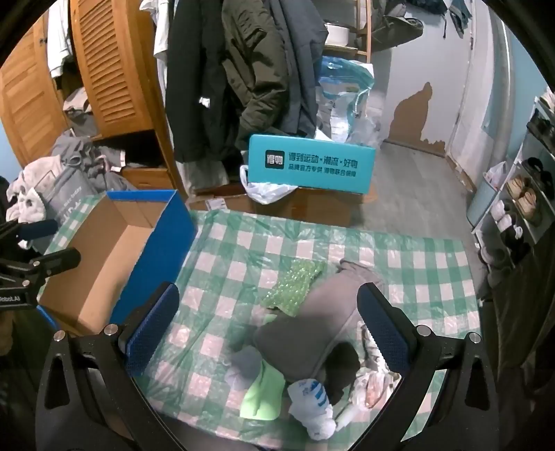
distance camera to the surface at (413, 74): 93.6 cm.
camera distance difference the surface at (352, 161) vs the surface at (312, 315): 24.9 cm.
the surface at (235, 70) camera distance: 52.0 cm.
estimated depth of the surface at (100, 218): 37.0 cm.
the surface at (165, 353) z distance from camera: 25.8 cm.
distance from camera to the surface at (381, 199): 99.5 cm.
